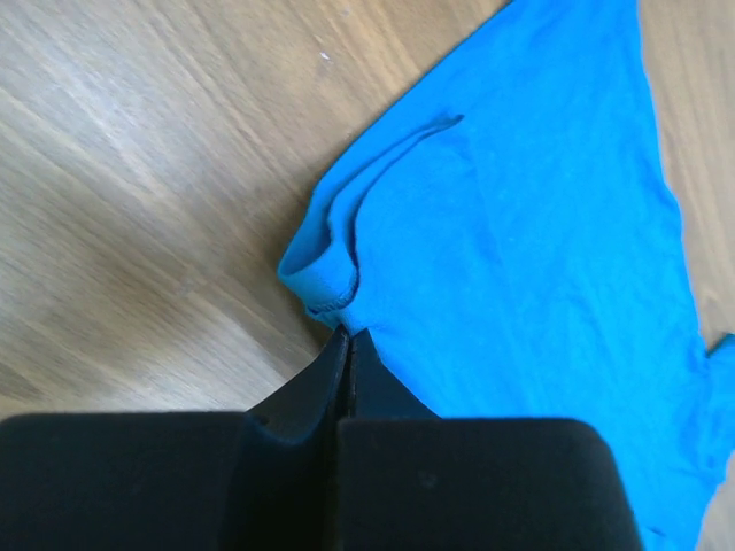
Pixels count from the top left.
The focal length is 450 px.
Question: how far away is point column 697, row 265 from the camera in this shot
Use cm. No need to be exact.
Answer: 40 centimetres

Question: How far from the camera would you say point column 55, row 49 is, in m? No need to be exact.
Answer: 0.13 metres

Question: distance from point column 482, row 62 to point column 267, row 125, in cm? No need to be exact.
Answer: 12 centimetres

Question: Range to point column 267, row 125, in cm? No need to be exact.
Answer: 17 centimetres

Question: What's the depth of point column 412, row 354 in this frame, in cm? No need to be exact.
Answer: 23 centimetres

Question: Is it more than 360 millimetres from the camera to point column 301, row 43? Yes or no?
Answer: no

